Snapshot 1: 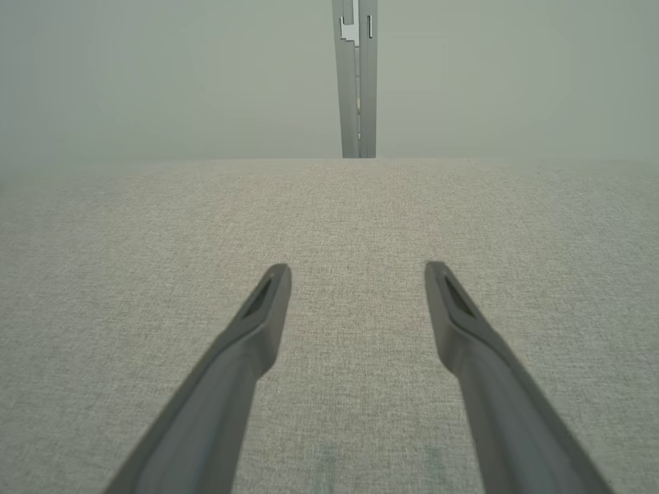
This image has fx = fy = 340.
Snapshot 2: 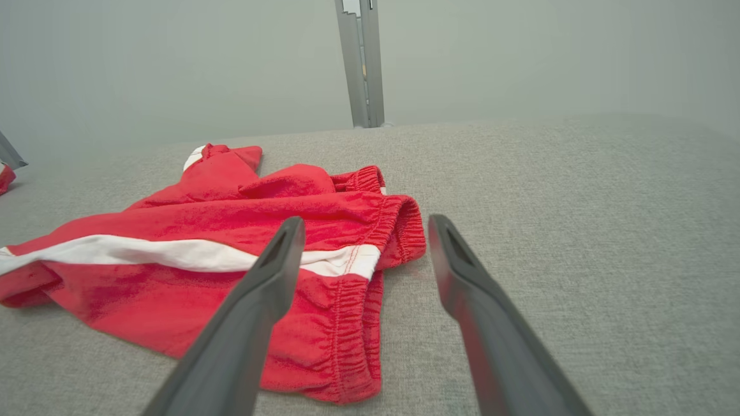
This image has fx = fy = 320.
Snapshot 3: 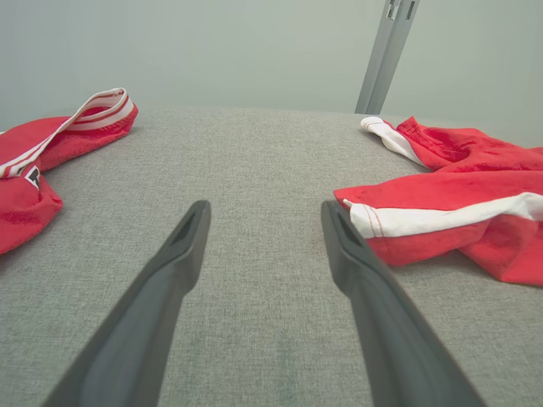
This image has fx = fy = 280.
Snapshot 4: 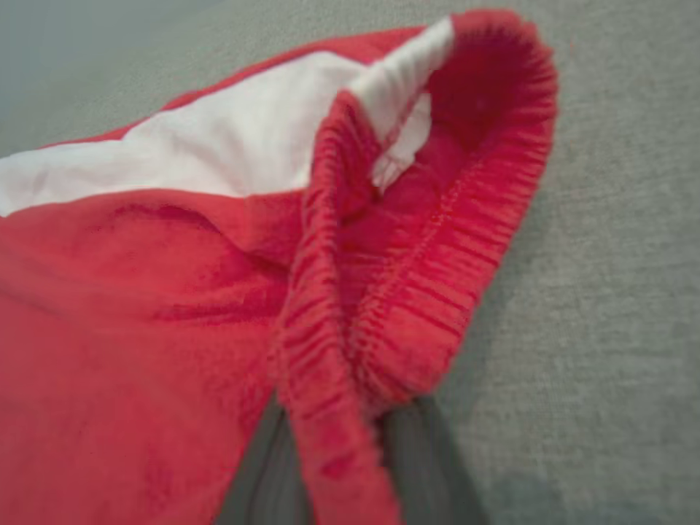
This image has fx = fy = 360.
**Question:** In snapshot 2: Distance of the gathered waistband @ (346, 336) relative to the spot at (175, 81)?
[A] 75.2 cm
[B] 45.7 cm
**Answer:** A

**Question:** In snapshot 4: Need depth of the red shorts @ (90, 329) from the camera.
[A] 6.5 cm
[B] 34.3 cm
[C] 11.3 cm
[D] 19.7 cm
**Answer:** C

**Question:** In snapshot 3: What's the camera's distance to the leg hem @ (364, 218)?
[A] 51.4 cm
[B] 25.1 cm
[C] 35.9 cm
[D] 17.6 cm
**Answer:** D

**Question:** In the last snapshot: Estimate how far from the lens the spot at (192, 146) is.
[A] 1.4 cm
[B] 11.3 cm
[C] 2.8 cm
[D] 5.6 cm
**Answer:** B

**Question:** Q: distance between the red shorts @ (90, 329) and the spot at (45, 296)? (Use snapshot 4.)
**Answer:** 2.5 cm.

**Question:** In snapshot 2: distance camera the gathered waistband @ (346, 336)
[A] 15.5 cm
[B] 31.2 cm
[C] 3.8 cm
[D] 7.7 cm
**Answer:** A

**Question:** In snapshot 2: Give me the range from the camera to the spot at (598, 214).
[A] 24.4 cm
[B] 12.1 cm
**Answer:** A

